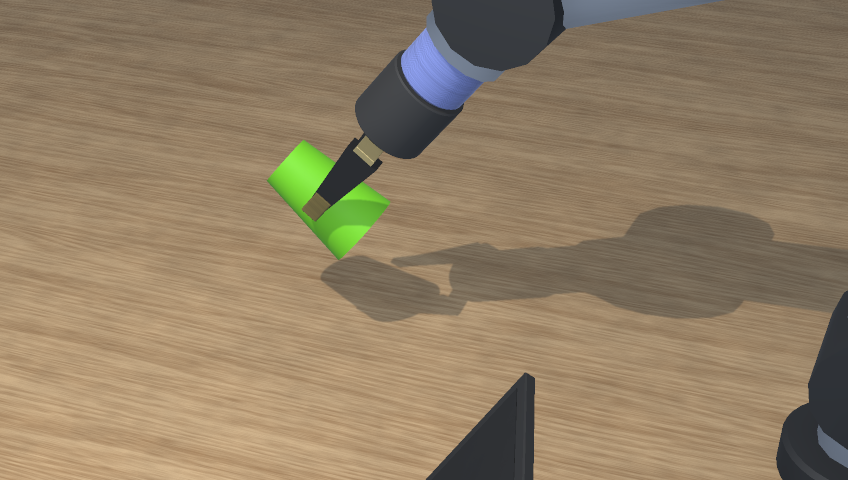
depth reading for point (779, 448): 1.01 m.
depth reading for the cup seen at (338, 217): 1.09 m.
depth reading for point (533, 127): 1.59 m.
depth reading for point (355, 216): 1.09 m.
